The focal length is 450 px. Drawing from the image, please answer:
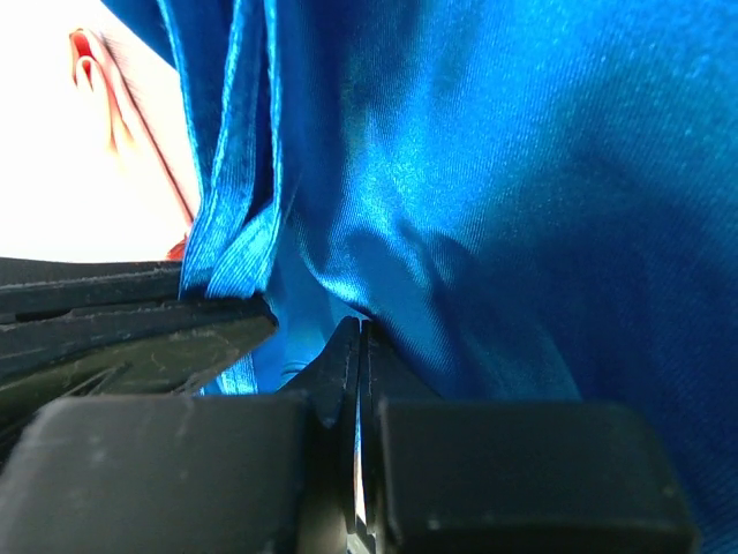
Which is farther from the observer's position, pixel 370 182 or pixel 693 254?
pixel 370 182

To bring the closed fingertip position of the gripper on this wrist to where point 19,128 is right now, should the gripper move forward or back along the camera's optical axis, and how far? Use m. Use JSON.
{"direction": "forward", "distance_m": 0.409}

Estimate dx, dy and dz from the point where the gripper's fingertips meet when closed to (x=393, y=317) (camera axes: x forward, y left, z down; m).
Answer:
(-0.028, -0.009, -0.007)

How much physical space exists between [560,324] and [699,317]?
2.3 cm

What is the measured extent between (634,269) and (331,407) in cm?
5.4

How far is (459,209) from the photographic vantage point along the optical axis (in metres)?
0.09

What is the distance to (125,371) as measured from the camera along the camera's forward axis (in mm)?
99

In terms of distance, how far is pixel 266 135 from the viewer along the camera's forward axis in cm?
10.6

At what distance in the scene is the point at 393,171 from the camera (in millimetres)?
102

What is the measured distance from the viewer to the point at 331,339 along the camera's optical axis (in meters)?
0.12

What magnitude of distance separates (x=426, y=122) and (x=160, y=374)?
0.271 ft

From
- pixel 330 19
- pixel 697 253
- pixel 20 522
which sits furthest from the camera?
pixel 330 19

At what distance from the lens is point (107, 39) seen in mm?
339

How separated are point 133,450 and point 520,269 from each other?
0.240 ft

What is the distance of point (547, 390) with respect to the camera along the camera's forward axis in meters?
0.10

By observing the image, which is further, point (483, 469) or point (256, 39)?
point (256, 39)

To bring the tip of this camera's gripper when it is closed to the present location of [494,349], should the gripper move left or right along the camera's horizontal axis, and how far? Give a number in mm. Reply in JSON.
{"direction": "right", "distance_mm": 31}

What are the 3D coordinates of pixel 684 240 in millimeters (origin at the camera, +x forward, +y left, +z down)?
(65, -46, -5)

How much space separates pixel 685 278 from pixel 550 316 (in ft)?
0.08

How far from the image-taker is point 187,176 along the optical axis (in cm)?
30.4

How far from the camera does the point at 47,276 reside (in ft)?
0.30

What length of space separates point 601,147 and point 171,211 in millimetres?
346

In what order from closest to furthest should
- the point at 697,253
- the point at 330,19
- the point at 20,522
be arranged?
the point at 20,522 → the point at 697,253 → the point at 330,19

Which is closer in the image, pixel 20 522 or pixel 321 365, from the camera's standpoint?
pixel 20 522

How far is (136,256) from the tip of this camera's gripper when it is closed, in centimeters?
32.7

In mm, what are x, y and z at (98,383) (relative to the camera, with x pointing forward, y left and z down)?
(97, 59, 23)

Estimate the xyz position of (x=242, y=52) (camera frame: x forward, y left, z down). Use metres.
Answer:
(0.101, 0.029, -0.050)
